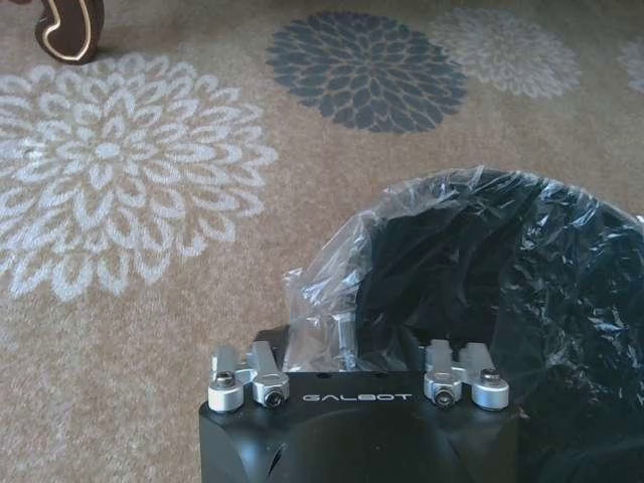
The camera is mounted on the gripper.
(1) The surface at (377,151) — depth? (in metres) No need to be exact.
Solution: 0.62 metres from the camera.
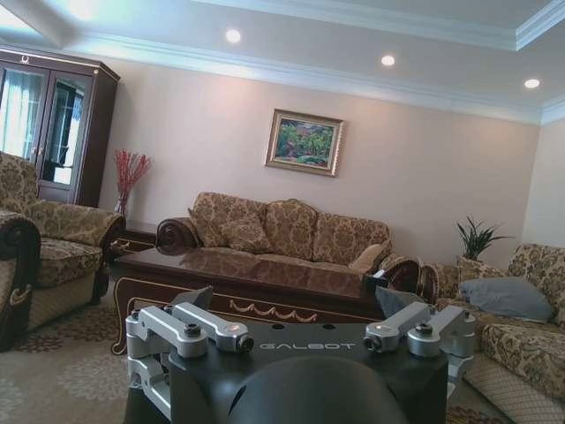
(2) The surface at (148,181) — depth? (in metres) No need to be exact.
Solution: 3.88 metres from the camera.
